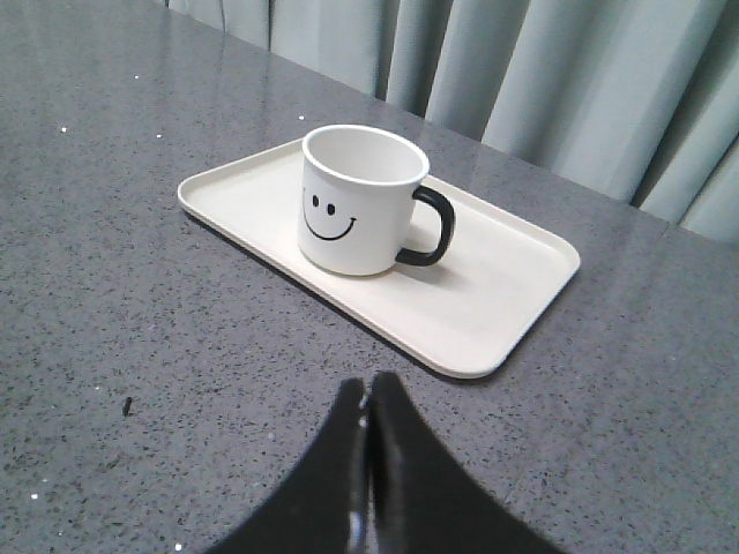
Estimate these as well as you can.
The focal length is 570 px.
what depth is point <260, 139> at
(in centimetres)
60.7 centimetres.

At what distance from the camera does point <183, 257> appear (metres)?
I'd estimate 0.425 metres.

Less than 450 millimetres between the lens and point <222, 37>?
No

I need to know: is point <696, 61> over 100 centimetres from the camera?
No

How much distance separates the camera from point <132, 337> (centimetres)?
That's 35.4 centimetres.

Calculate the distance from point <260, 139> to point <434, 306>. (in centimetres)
Looks like 29.6 centimetres.

